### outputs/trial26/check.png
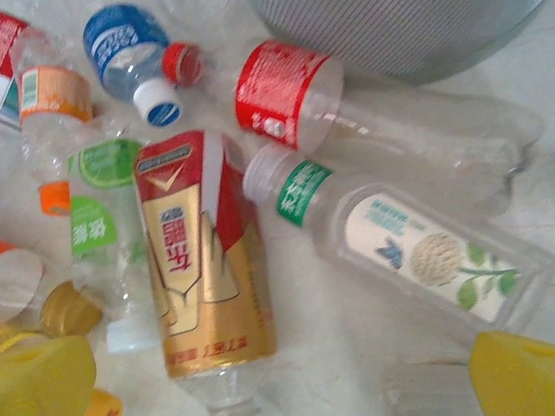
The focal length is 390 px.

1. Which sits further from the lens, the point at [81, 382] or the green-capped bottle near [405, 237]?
green-capped bottle near [405, 237]
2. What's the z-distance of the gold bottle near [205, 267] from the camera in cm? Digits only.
20.4
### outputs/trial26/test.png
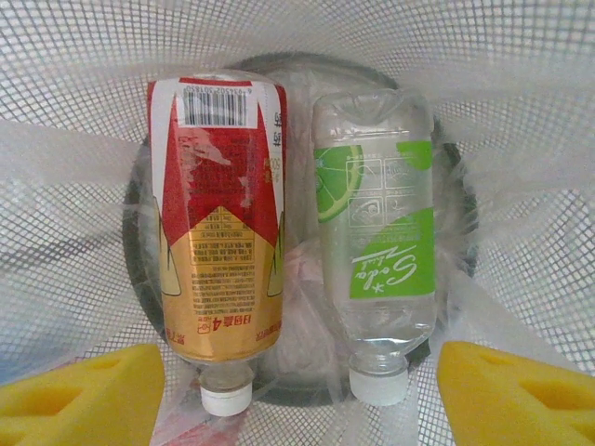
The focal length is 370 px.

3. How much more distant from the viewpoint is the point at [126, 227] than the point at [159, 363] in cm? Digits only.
14.3
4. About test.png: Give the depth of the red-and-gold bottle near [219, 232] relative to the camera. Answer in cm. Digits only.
17.2
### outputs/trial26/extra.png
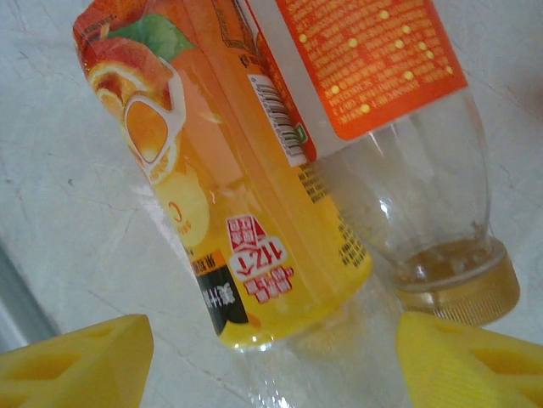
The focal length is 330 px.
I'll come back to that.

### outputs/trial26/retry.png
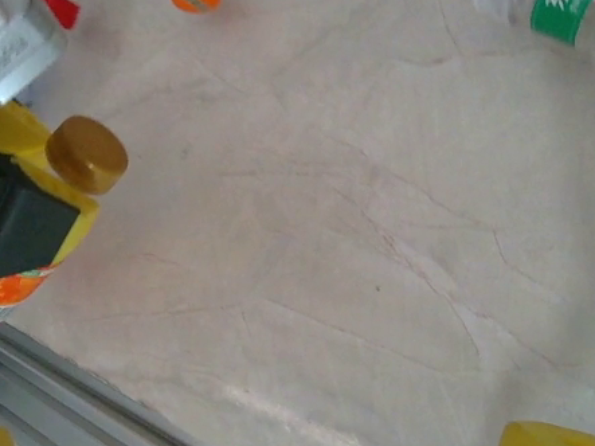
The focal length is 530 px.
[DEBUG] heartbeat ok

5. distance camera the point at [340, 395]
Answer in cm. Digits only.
26.8
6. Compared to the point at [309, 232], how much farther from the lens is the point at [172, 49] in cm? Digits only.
6.5
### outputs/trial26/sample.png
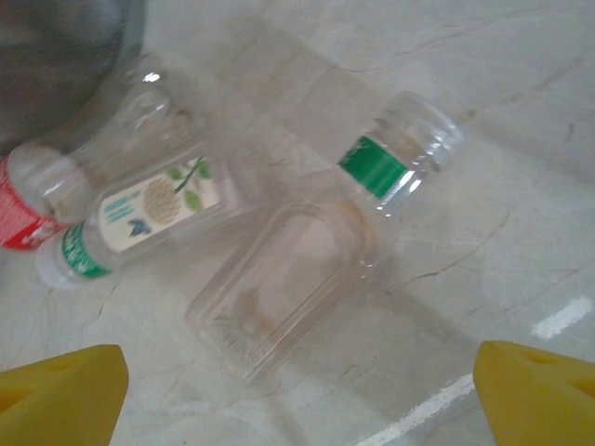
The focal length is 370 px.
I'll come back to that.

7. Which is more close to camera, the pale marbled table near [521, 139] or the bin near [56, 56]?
pale marbled table
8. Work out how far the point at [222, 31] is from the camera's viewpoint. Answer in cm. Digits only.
24.6
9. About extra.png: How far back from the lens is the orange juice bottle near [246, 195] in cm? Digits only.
10.1
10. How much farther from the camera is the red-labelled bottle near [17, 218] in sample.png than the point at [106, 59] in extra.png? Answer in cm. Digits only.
12.8
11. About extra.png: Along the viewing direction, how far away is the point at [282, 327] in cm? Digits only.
9.6
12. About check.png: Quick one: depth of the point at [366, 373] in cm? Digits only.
22.6
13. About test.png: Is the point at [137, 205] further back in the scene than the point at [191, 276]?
Yes
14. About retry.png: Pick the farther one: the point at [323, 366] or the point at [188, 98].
point at [188, 98]
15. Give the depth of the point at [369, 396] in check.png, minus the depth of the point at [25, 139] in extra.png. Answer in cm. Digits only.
4.6
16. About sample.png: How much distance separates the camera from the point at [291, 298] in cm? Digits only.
23.1
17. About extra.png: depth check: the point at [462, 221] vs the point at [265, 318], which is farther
point at [462, 221]
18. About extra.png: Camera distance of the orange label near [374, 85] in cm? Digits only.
9.4
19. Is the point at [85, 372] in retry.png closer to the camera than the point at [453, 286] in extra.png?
No
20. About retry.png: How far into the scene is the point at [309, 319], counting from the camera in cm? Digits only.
28.2
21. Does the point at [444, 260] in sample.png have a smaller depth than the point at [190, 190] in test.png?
No
